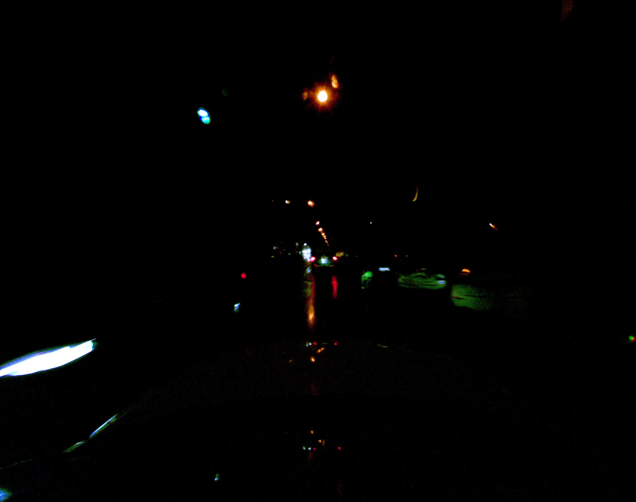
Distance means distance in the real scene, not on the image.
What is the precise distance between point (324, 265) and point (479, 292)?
1315 centimetres

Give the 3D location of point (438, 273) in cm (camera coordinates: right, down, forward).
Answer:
(314, 65, 644)

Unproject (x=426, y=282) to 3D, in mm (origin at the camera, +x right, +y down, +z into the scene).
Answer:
(2874, 908, 6583)

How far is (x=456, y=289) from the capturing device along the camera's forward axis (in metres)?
4.63

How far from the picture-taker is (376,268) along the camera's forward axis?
32.6 feet

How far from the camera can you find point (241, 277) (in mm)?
6191

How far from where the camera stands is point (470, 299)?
4.36m

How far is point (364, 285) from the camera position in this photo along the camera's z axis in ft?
29.3

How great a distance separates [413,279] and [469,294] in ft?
8.50

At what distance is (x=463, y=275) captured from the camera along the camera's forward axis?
451cm

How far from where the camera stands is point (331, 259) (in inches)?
678

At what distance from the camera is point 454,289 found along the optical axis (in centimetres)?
467

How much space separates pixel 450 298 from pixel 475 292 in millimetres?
454

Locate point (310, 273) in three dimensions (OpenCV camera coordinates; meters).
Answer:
(-0.77, 1.51, 14.97)

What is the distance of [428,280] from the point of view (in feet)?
21.7
